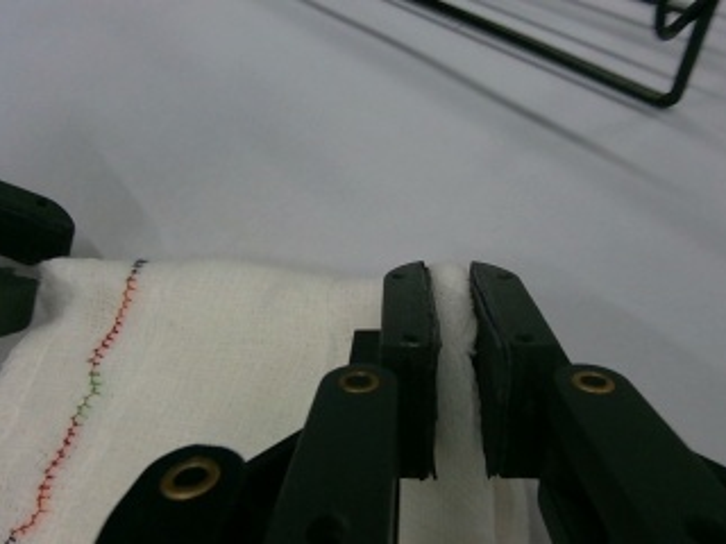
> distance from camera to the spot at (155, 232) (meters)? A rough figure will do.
Its depth is about 0.18 meters.
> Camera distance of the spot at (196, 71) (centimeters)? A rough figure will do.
About 22 centimeters.
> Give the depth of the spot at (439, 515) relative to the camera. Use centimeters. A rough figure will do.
It's 9 centimeters away.
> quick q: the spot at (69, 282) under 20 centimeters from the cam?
Yes.
